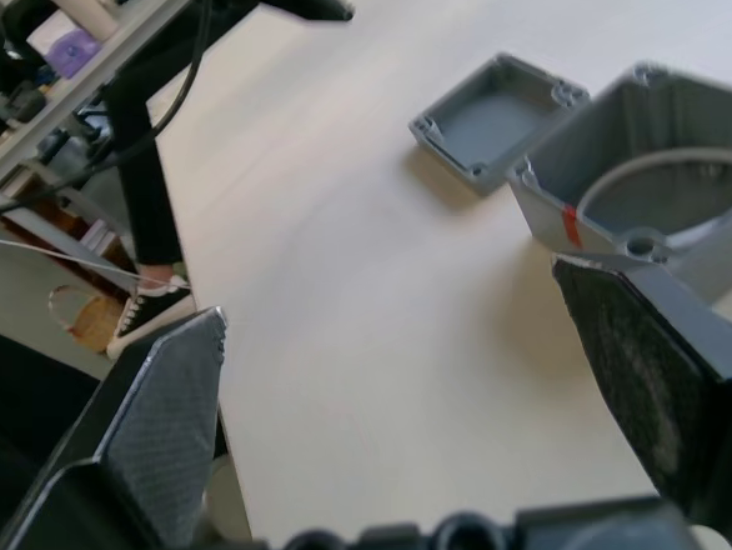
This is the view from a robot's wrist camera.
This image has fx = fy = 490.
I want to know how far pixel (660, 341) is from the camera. Depth: 6.9 cm.
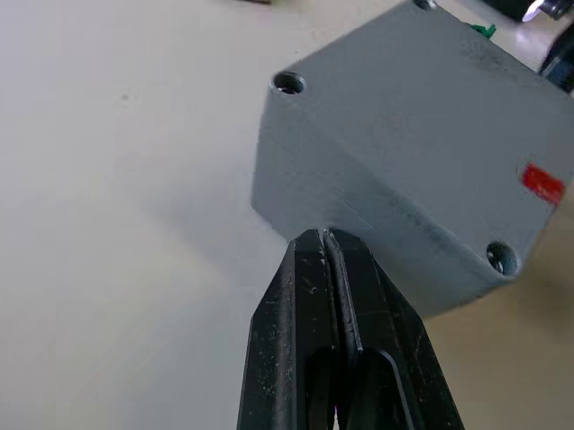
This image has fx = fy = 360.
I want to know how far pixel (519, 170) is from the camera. Depth: 8.8 cm.
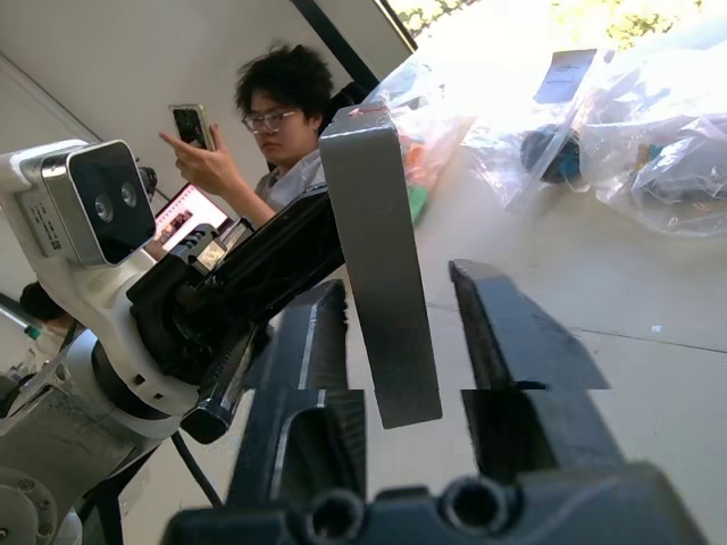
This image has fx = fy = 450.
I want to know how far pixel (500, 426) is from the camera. Depth: 6.8 cm.
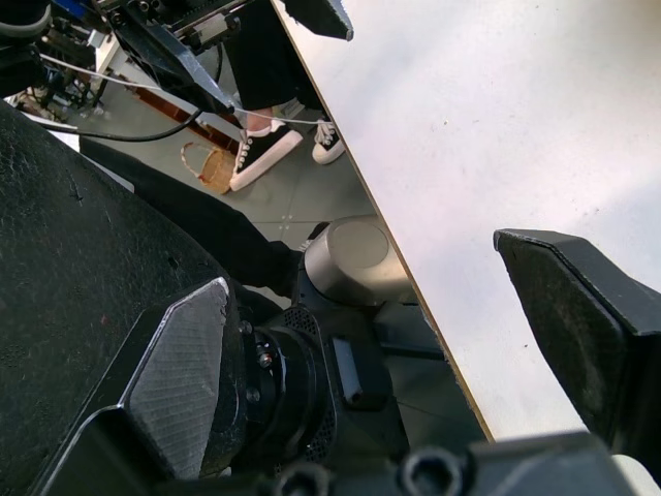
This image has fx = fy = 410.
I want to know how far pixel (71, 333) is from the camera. Depth: 15.9 cm.
